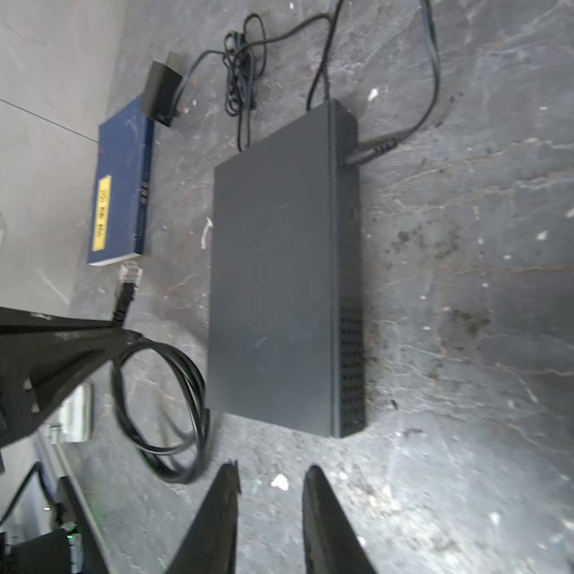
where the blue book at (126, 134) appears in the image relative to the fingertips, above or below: above
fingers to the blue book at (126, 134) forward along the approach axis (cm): 38.6
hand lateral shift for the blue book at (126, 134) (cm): left by 17.4
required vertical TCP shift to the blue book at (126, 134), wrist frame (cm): up by 6.8
